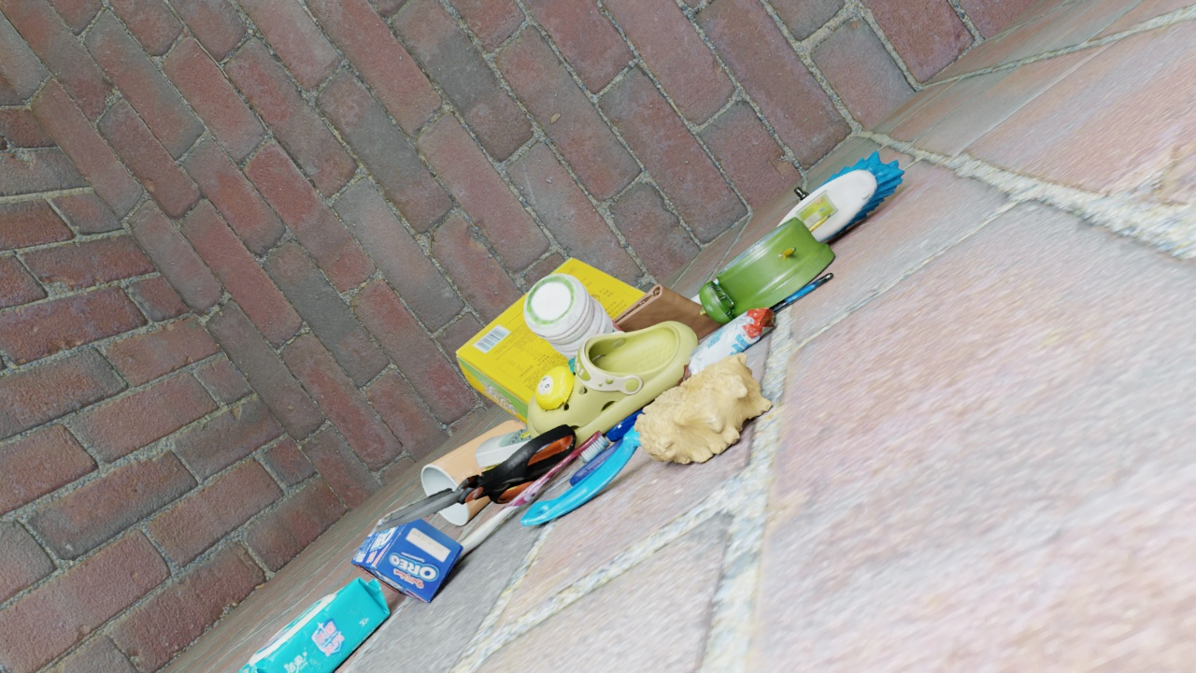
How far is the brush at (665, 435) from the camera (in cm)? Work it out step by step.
Edge pixels: (522, 525), (758, 384)
Real size across the view ~ 18.7 cm
Size in the image = sqrt((758 - 522)**2 + (525 - 384)**2) = 275 px
Focal length ~ 860 px
Distance from the camera = focal length * real size / size in the image = 860 * 18.7 / 275 = 58.5 cm
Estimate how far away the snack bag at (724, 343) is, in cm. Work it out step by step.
Edge pixels: (687, 367), (774, 313)
Real size across the view ~ 9.0 cm
Size in the image = sqrt((774 - 687)**2 + (367 - 313)**2) = 102 px
Distance from the camera = focal length * real size / size in the image = 860 * 9.0 / 102 = 75.9 cm
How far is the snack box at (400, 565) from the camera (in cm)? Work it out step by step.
Edge pixels: (365, 538), (441, 585)
Real size across the view ~ 8.2 cm
Size in the image = sqrt((441 - 365)**2 + (585 - 538)**2) = 89 px
Distance from the camera = focal length * real size / size in the image = 860 * 8.2 / 89 = 79.2 cm
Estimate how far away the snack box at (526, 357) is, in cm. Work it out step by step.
Edge pixels: (599, 270), (481, 393)
Real size across the view ~ 21.1 cm
Size in the image = sqrt((599 - 481)**2 + (393 - 270)**2) = 170 px
Distance from the camera = focal length * real size / size in the image = 860 * 21.1 / 170 = 106.7 cm
